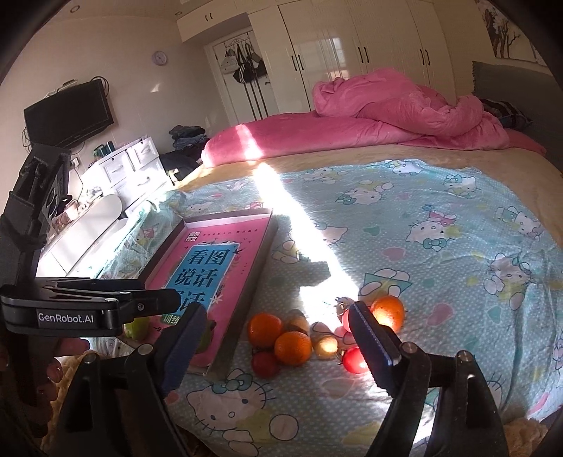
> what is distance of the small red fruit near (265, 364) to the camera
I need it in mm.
197
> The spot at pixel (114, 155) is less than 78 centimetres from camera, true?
no
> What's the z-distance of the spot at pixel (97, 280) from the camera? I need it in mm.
149
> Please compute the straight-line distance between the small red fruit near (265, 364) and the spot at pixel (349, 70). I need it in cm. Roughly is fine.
283
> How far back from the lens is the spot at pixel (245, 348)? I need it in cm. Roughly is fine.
24
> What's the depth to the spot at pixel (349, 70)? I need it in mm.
1801
